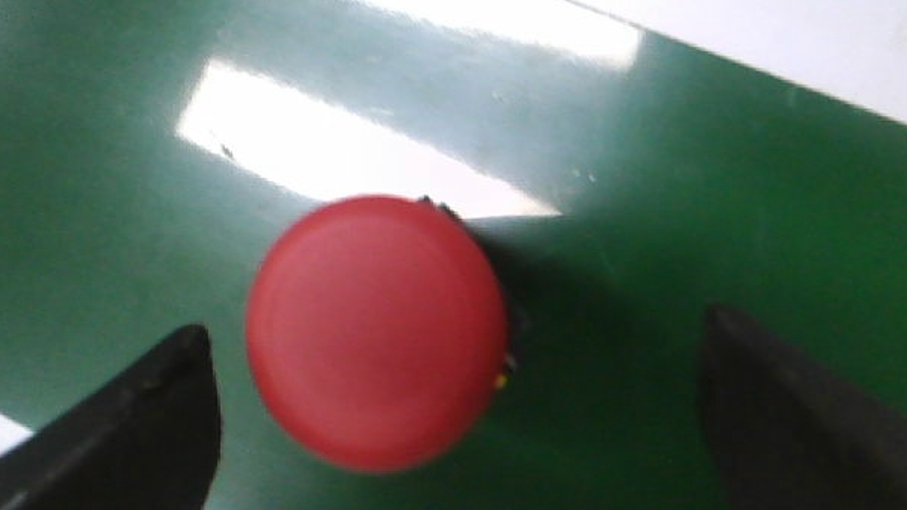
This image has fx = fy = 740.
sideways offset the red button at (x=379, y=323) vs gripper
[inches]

Should be 0.5 inches left.

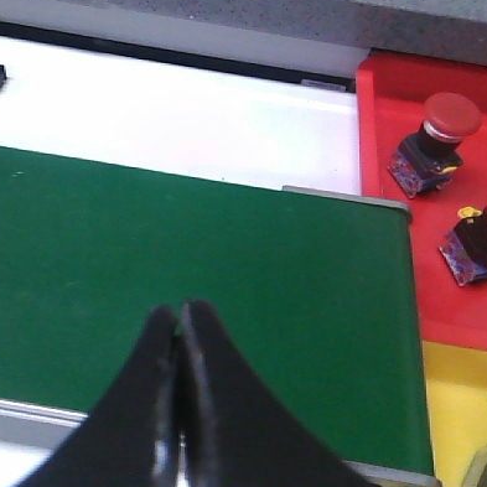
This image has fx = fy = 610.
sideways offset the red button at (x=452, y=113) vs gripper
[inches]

Should be 7.0 inches right.

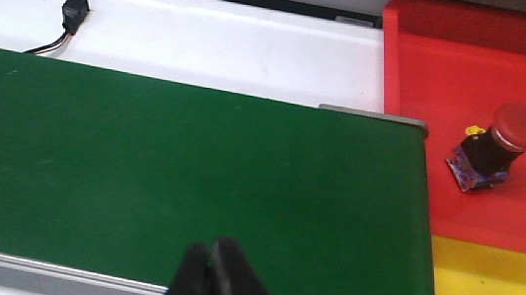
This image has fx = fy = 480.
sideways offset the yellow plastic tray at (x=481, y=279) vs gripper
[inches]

Should be 7.7 inches right.

